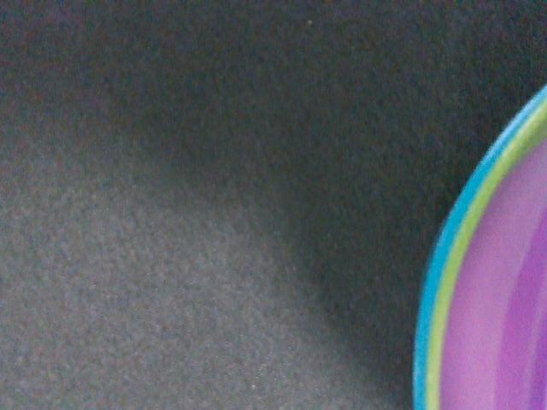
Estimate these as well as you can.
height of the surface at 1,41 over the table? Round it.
0.00 meters.

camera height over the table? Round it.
0.13 meters.

